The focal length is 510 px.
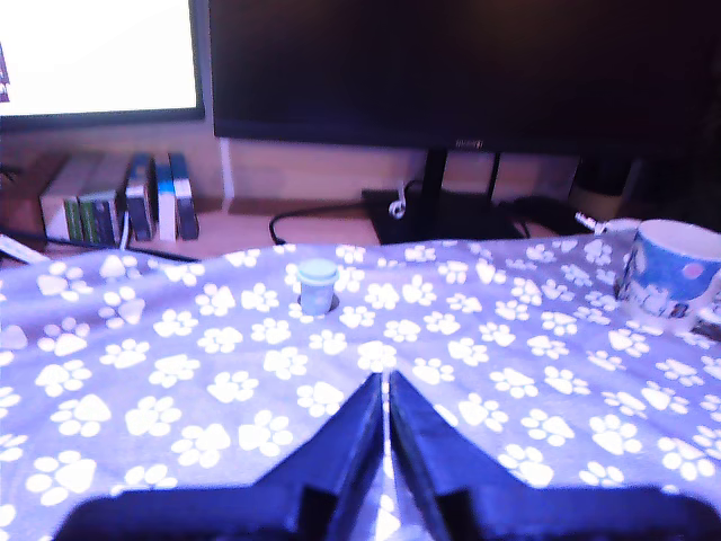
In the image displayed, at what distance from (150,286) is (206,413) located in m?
0.131

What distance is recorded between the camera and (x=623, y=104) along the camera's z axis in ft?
1.837

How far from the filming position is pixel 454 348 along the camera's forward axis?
0.413 m

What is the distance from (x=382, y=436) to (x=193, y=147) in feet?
1.930

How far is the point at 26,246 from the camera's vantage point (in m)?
0.479

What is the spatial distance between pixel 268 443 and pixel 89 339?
0.169 m

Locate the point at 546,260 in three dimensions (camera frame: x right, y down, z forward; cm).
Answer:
(20.0, -1.5, 55.6)

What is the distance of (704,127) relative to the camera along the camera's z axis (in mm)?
620

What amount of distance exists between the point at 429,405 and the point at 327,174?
1.950ft

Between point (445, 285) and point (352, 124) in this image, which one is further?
point (352, 124)

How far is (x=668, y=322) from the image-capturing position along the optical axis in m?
0.463

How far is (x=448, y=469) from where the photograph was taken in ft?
0.264

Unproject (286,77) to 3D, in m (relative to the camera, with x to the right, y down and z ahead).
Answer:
(-0.075, -0.192, 0.494)

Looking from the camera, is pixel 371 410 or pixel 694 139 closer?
pixel 371 410

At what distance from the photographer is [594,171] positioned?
67.3 cm

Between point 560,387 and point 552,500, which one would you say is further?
point 560,387

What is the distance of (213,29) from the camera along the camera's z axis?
0.463 metres
